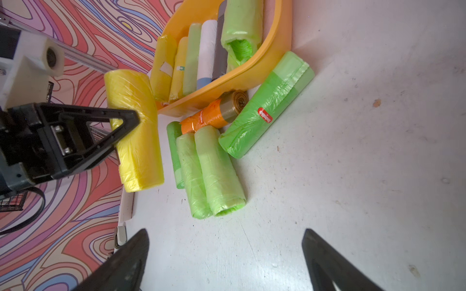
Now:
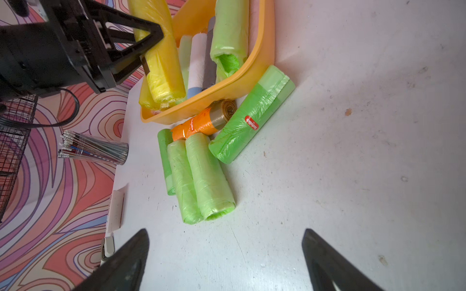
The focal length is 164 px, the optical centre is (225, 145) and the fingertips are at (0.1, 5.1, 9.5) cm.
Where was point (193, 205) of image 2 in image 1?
[202, 200]
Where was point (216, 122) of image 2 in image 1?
[227, 114]
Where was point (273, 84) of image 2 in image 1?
[290, 72]
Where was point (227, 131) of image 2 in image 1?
[238, 124]
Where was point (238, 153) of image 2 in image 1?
[249, 147]
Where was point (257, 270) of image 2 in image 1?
[268, 269]
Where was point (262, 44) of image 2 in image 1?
[278, 28]
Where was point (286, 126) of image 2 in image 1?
[304, 119]
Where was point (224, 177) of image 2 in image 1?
[234, 172]
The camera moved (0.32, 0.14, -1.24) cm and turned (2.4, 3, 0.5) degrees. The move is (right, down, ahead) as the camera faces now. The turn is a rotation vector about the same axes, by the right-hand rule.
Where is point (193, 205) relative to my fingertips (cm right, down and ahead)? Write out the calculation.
Same point in image 1: (202, 200)
Lens distortion: small
With the camera's turn undone = (202, 200) rotated by (-2.4, -3, -0.5) degrees = (193, 209)
Shift in y = 209 - 205 = 4 px, too small to triangulate
Depth by eye ~ 27.1 cm
Right of the camera ~ -5.3 cm
Down from the camera ~ 9.3 cm
From the fingertips = (right, down, depth) - fingertips = (-5.3, 9.3, 27.1) - (0.1, 5.1, 9.5) = (-5.4, 4.2, 17.6) cm
Would closing now pinch that exact spot? no
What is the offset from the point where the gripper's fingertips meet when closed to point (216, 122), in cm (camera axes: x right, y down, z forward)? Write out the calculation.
Same point in image 1: (227, 114)
Lens distortion: small
With the camera's turn undone = (227, 114) rotated by (-2.4, -3, -0.5) degrees = (218, 121)
Shift in x = 218 - 216 = 2 px, too small to triangulate
Depth by eye ~ 28.2 cm
Right of the camera ~ -1.5 cm
Down from the camera ~ -3.7 cm
From the fingertips = (right, down, depth) - fingertips = (-1.5, -3.7, 28.2) - (0.1, 5.1, 9.5) = (-1.6, -8.8, 18.7) cm
Would closing now pinch that exact spot? no
